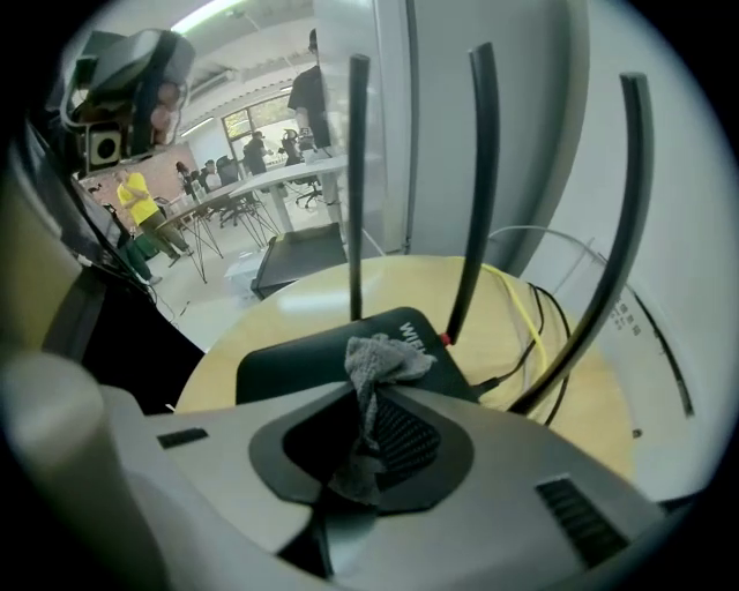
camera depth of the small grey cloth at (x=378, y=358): 0.10 metres.
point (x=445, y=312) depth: 0.21 metres.
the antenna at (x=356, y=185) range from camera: 0.09 metres.
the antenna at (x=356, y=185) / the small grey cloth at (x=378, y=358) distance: 0.10 metres.
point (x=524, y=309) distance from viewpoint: 0.19 metres.
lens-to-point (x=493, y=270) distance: 0.23 metres.
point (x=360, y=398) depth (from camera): 0.10 metres.
